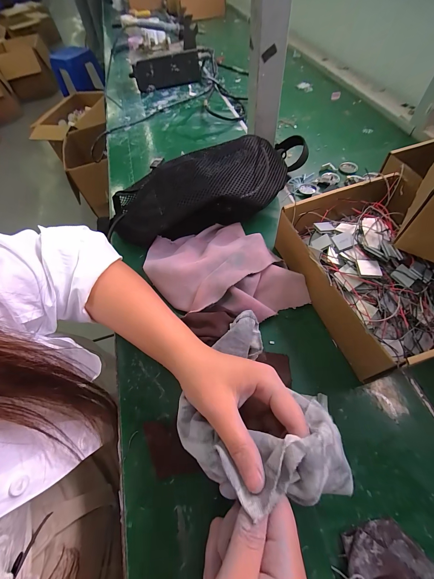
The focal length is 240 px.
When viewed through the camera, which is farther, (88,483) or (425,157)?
(425,157)

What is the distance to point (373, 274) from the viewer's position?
0.236 metres

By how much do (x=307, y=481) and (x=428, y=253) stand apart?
0.230 m

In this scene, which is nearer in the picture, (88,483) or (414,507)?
(414,507)

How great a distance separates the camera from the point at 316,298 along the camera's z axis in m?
0.272

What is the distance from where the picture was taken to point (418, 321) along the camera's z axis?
0.245m

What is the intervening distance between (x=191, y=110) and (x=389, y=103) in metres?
0.462

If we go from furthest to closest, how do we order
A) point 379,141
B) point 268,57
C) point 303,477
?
point 379,141
point 268,57
point 303,477

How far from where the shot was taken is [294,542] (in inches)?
5.33

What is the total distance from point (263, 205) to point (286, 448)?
280 millimetres

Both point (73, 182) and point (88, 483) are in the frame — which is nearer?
point (88, 483)

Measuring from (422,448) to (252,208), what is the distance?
313 millimetres

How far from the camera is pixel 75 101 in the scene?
7.024 feet

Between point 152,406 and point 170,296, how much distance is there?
12.4 cm

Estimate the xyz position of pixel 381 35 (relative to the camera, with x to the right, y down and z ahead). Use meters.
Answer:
(0.607, -0.938, 0.895)

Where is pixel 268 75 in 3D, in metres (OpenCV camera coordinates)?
(0.072, -0.299, 0.339)

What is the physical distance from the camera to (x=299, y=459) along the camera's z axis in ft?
0.476

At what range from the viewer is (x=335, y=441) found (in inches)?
6.61

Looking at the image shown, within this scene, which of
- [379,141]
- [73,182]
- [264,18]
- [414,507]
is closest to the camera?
[414,507]

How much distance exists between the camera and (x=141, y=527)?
20.6cm

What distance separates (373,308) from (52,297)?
0.322 metres

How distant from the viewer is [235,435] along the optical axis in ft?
0.533

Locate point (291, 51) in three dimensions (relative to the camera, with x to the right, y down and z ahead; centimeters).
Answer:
(24.1, -77.5, 79.0)
